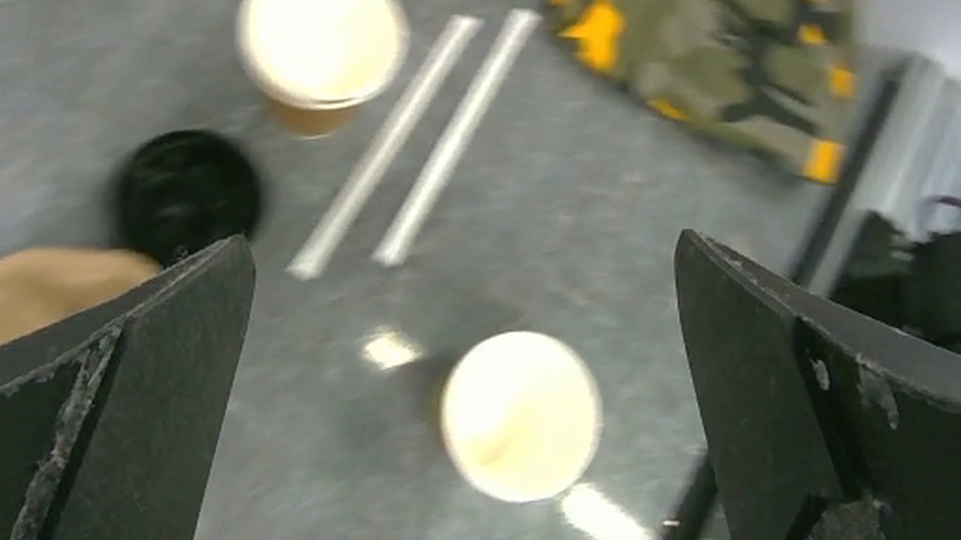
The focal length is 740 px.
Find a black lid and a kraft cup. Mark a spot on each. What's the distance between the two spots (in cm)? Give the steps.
Black lid: at (186, 192), depth ≈ 45.9 cm
Kraft cup: at (520, 413), depth ≈ 43.3 cm
Gap across the image ≈ 24.4 cm
Depth gap = 45.9 - 43.3 = 2.6 cm
Straight-line distance = √(gap across the image² + depth gap²) = √(24.4² + 2.6²) = 24.5 cm
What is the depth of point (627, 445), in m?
0.514
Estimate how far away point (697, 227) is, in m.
0.592
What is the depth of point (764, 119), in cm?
59.6
